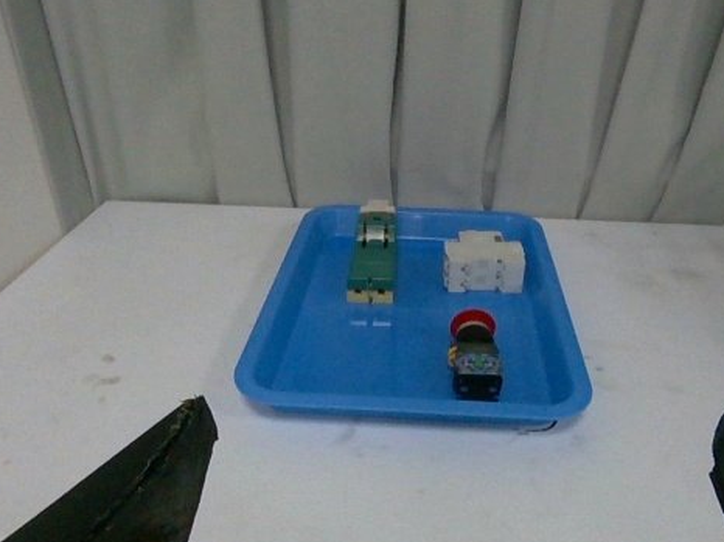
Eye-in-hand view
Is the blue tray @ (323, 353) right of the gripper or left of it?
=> left
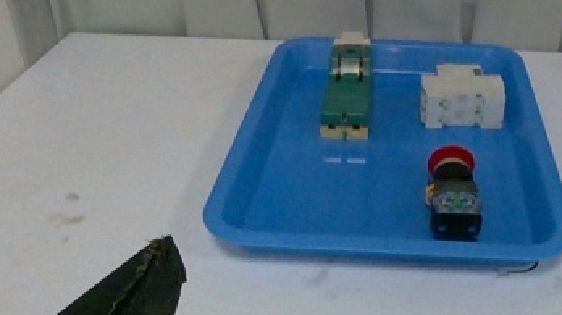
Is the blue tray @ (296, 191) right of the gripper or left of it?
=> left
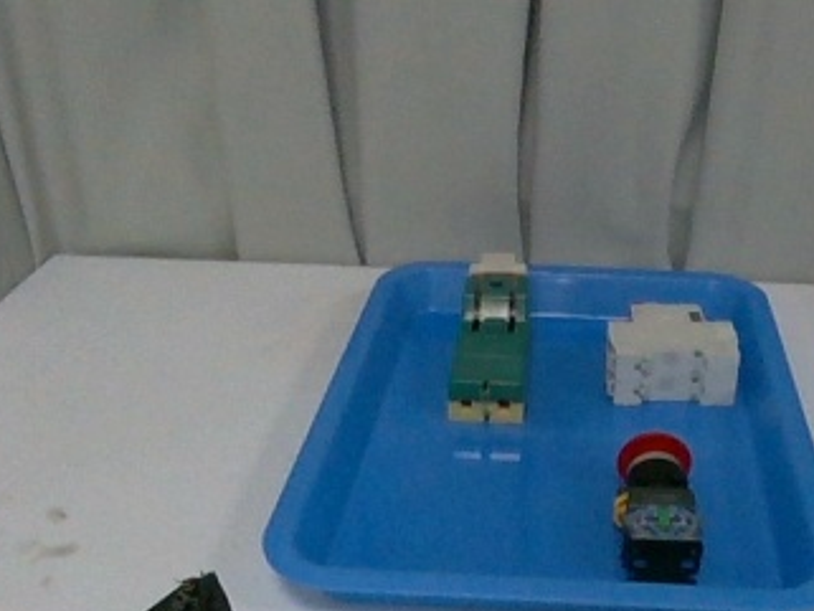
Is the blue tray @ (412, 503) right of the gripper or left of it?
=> left
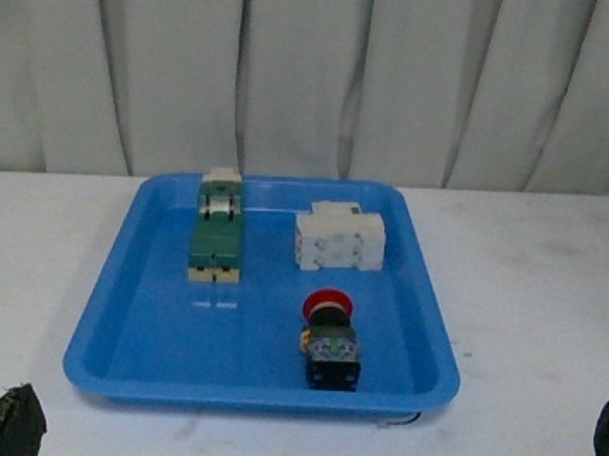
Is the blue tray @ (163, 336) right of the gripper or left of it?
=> left
